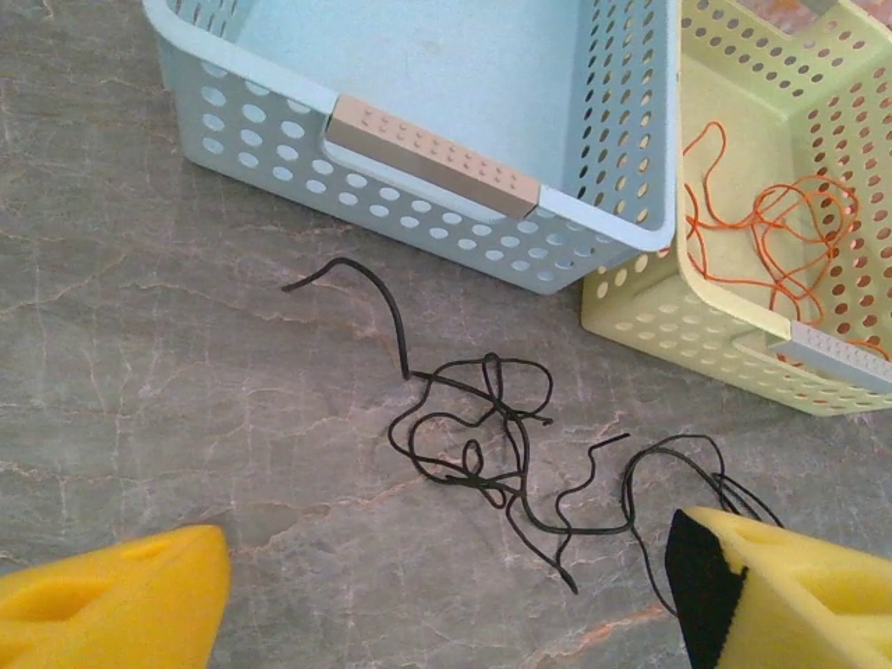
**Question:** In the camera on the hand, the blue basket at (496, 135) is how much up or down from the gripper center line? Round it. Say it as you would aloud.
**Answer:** up: four centimetres

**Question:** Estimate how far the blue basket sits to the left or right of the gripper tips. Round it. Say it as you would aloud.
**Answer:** right: three centimetres

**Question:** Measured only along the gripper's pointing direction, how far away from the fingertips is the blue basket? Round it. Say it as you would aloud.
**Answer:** twenty-seven centimetres

